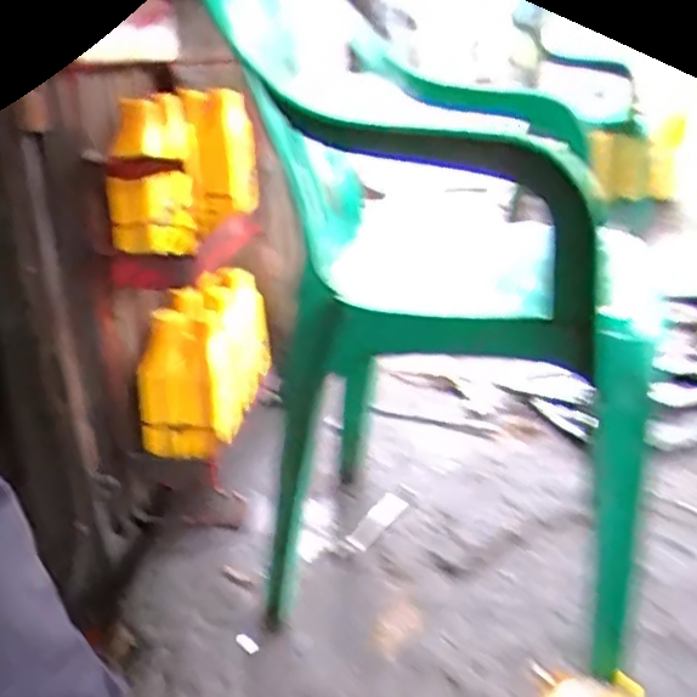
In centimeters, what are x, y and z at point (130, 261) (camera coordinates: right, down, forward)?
(-30.0, -12.0, 102.5)

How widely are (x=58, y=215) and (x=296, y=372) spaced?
38.9 cm

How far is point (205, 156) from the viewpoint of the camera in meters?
1.145

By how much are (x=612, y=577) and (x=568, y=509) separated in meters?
0.384

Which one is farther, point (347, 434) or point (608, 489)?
point (347, 434)

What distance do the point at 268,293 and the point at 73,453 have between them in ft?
1.554

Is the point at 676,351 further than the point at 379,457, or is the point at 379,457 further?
the point at 676,351

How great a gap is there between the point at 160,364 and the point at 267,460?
1.179 ft

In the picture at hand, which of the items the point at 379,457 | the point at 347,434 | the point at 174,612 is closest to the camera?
the point at 174,612

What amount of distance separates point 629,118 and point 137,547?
151.1 centimetres

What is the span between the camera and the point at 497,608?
990 millimetres

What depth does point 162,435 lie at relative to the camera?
43.35 inches

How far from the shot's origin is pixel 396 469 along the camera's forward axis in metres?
1.306

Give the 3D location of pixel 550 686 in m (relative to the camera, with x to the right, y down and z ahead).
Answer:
(0.214, 0.359, 0.789)

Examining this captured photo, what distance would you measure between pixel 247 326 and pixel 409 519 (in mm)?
460

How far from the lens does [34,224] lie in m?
0.910

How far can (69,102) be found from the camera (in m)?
0.943

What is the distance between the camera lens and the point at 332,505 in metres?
1.193

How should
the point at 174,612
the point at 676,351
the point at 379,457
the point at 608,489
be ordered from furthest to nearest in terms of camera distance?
the point at 676,351 → the point at 379,457 → the point at 174,612 → the point at 608,489

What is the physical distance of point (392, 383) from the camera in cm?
160.6

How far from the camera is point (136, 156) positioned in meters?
0.975

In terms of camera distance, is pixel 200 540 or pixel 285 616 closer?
pixel 285 616

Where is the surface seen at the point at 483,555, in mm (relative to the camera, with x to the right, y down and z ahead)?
(192, 294, 1054)
